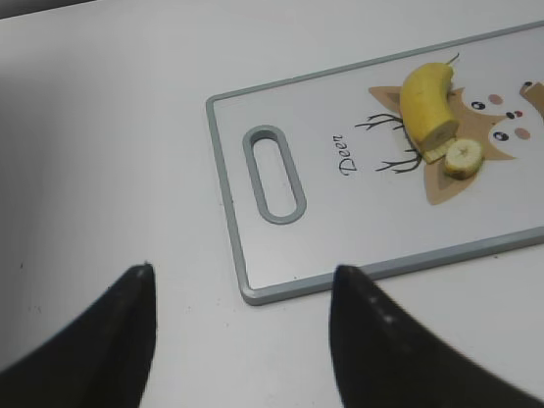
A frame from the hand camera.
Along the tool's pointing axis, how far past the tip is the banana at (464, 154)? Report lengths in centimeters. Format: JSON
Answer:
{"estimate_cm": 26}
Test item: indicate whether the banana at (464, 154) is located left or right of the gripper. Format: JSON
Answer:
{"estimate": "right"}
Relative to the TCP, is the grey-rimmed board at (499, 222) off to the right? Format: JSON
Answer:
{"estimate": true}
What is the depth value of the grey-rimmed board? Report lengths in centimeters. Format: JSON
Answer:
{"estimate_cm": 35}
